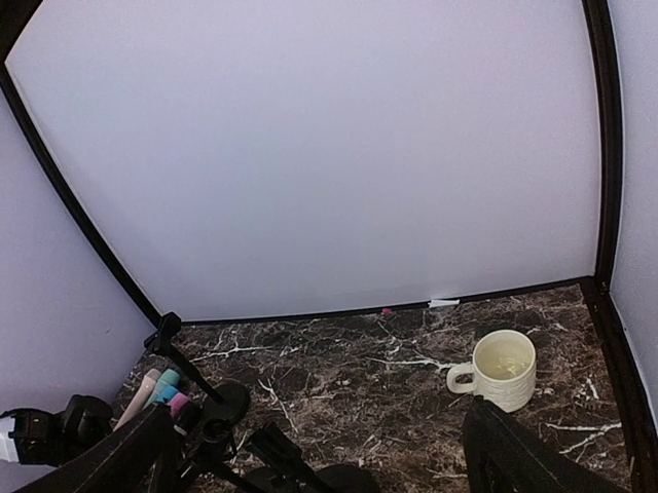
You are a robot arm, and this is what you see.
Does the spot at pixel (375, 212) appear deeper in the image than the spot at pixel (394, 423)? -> Yep.
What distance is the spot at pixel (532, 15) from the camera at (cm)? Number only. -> 35.7
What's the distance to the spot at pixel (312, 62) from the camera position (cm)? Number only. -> 49.0
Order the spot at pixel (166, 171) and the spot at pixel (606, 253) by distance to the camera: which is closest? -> spot at pixel (606, 253)
